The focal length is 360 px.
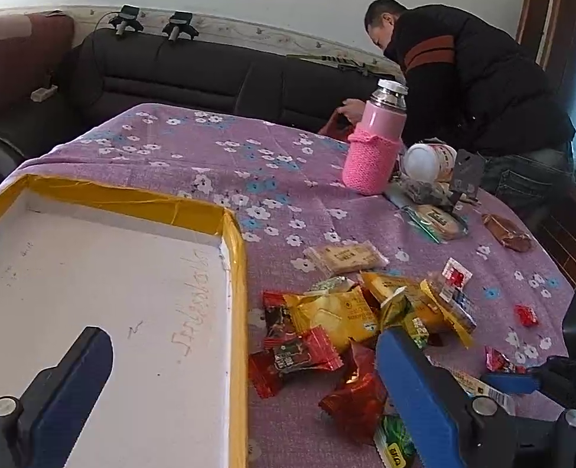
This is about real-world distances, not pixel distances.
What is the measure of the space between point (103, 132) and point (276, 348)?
0.469 meters

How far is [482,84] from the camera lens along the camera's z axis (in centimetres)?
82.0

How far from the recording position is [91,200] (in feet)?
1.064

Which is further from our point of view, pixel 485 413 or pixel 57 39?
pixel 57 39

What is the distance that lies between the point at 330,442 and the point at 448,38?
1.018 m

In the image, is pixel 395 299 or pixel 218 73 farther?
pixel 218 73

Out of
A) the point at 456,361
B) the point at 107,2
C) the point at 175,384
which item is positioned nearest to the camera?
the point at 175,384

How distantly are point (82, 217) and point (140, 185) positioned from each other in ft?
0.336

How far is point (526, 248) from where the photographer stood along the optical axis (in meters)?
0.574

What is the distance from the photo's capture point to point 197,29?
156.4 centimetres

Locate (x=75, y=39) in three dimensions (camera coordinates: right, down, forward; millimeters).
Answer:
(-1101, -1050, 1502)

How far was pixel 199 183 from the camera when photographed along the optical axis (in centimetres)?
44.0

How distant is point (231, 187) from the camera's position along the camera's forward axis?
457 millimetres

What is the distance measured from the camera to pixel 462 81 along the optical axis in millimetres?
862

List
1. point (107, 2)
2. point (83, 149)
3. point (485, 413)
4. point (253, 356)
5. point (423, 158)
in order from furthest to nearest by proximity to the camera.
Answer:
point (107, 2) → point (423, 158) → point (83, 149) → point (253, 356) → point (485, 413)

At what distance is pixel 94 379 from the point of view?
8.7cm

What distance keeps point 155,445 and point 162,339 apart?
85 millimetres

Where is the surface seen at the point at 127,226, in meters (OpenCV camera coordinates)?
(-0.159, -0.007, 0.337)

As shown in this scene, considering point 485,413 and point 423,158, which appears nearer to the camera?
point 485,413

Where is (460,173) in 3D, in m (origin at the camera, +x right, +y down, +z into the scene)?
(0.306, -0.104, 0.586)

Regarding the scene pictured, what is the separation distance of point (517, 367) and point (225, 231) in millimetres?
342

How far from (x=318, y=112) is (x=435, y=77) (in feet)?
2.466

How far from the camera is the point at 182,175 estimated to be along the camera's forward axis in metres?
0.434
